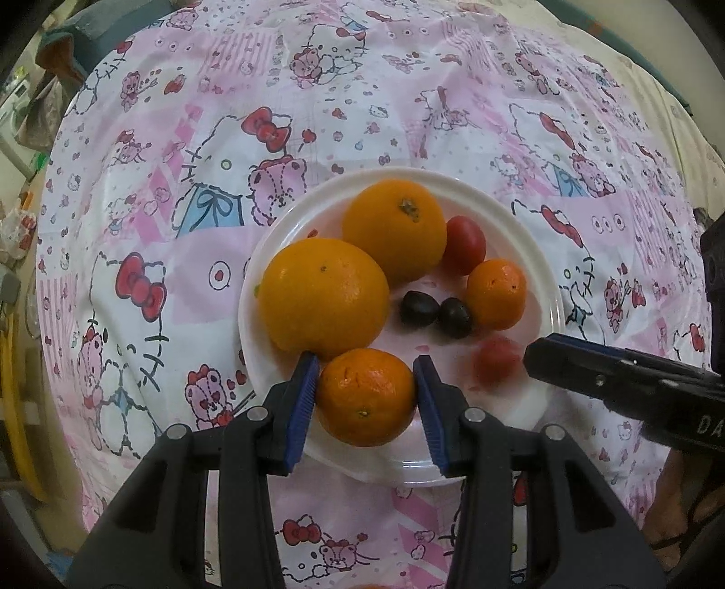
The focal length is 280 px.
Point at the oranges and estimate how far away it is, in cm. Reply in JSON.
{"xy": [324, 295], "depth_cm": 11.9}
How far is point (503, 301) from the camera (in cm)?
14.4
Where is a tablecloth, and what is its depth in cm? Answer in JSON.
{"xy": [181, 150], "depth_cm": 18.0}
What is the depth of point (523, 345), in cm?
15.8
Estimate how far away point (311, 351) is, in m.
0.12
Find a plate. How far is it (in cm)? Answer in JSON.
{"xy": [539, 267], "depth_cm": 16.5}
